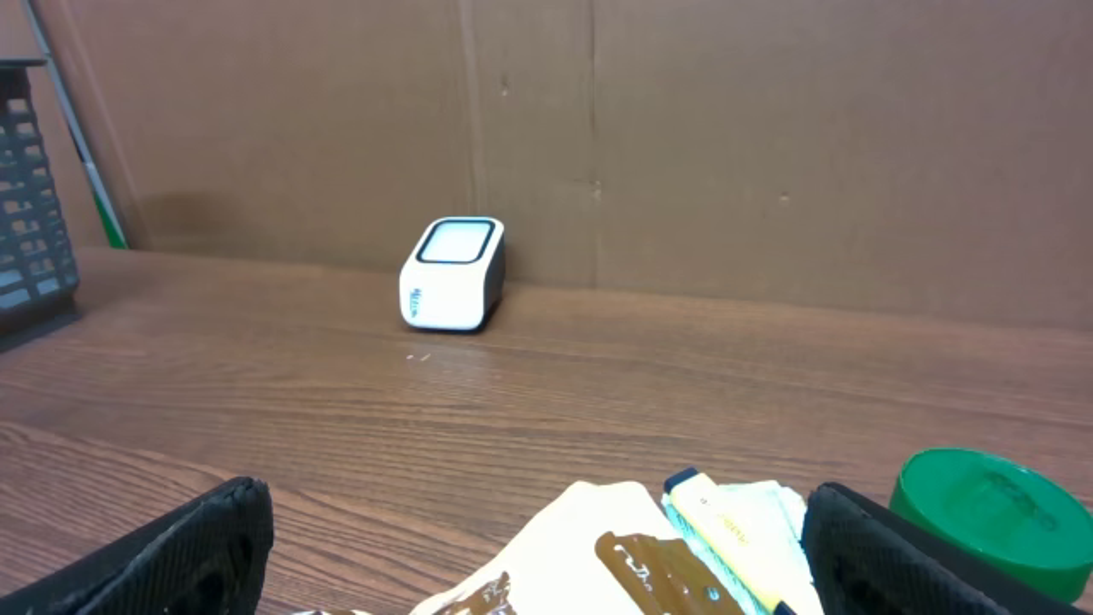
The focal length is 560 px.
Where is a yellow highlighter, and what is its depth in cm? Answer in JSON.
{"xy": [779, 588], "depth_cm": 25.1}
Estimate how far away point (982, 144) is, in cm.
47.2
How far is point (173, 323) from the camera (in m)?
0.62
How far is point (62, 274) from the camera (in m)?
0.62
